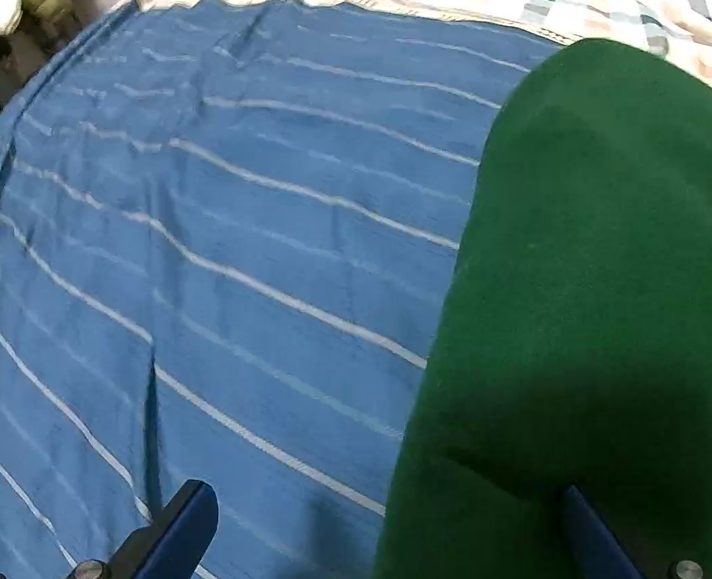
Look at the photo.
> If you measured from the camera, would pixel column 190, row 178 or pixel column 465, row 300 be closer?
Pixel column 465, row 300.
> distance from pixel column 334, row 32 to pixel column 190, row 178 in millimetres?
191 mm.
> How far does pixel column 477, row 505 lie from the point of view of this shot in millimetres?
89 mm.
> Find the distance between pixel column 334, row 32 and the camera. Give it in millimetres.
310 mm.
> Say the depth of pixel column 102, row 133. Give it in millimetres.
285 mm.
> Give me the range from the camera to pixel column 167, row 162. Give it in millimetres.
245 mm.
